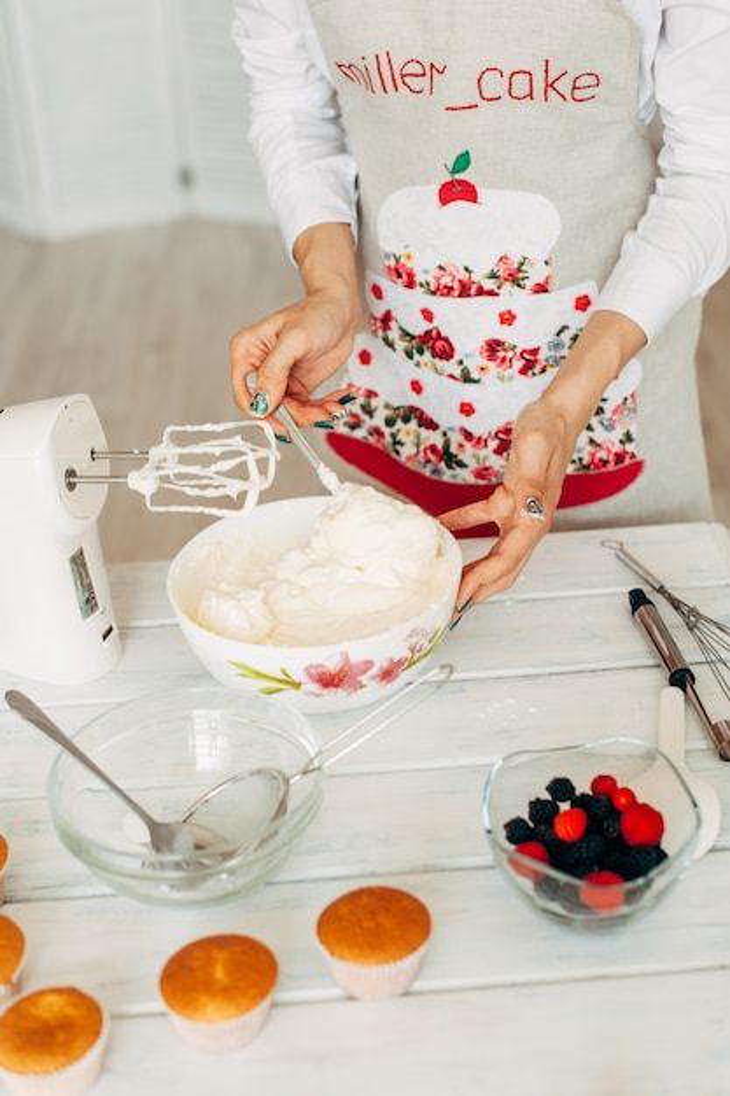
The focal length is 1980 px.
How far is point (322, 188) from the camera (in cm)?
176.6
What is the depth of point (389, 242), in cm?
174.2
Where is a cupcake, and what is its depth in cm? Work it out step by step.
Position in the image: (373, 941)
Endpoints: (350, 995), (394, 888)
Size in the image = sqrt((394 - 350)^2 + (995 - 888)^2) = 116 px
True size: about 6.8 cm
Depth = focal length * true size / size in the image = 1980 * 6.8 / 116 = 116.1 cm
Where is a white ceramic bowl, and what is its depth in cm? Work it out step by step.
Position in the image: (319, 660)
Endpoints: (168, 576), (428, 660)
Size in the image = sqrt((428 - 168)^2 + (660 - 576)^2) = 273 px
True size: about 18.8 cm
Depth = focal length * true size / size in the image = 1980 * 18.8 / 273 = 136.4 cm
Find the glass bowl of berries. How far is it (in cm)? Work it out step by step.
Position in the image: (590, 829)
Endpoints: (484, 818), (695, 837)
Size in the image = sqrt((695 - 484)^2 + (837 - 818)^2) = 212 px
True size: about 12.8 cm
Depth = focal length * true size / size in the image = 1980 * 12.8 / 212 = 119.5 cm
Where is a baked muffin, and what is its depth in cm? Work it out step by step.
Position in the image: (219, 990)
Endpoints: (186, 1037), (254, 941)
Size in the image = sqrt((254 - 186)^2 + (1037 - 941)^2) = 118 px
True size: about 6.8 cm
Depth = focal length * true size / size in the image = 1980 * 6.8 / 118 = 114.1 cm
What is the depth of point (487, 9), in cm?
156.7
